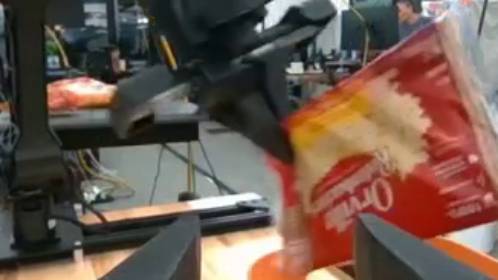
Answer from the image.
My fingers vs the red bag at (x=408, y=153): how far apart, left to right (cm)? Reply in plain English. The horizontal offset in the image from the tool tip to the red bag at (x=408, y=153) is 8.8 cm right.
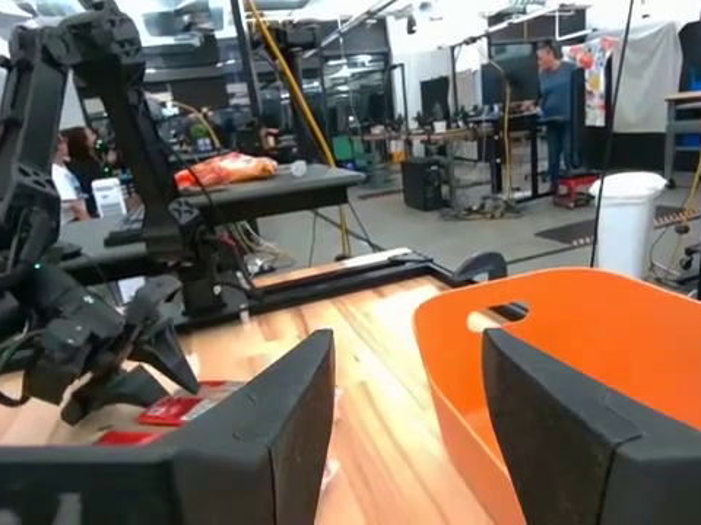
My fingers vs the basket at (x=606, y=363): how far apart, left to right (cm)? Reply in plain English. The horizontal offset in the image from the tool tip to the basket at (x=606, y=363) is 19.5 cm right.
